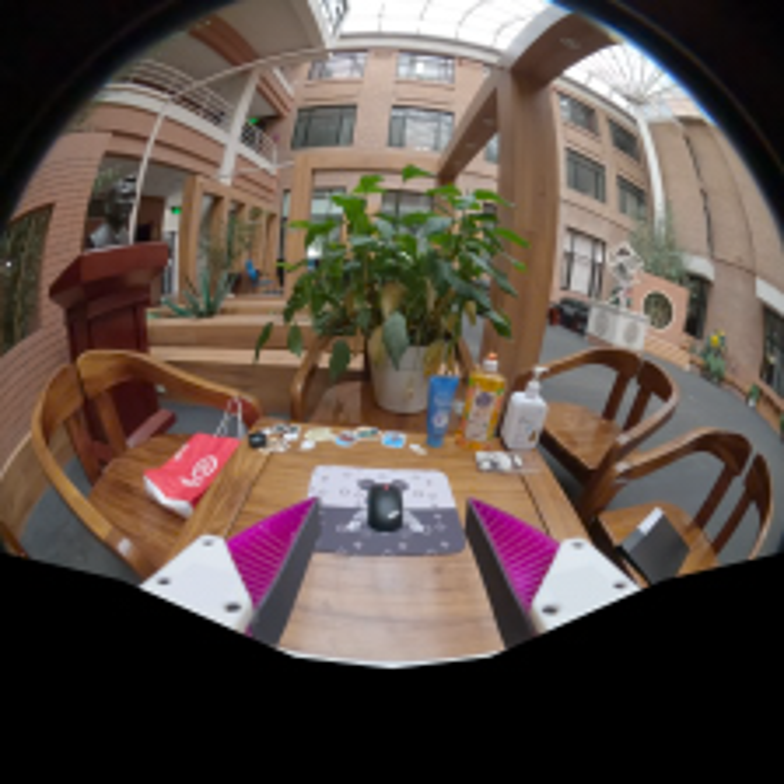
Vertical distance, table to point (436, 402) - 105 mm.
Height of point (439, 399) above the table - 112 mm.
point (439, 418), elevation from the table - 71 mm.
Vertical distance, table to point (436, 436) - 25 mm.
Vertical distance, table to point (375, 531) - 0 mm.
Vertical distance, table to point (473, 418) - 80 mm.
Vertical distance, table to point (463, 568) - 0 mm.
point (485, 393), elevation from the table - 141 mm.
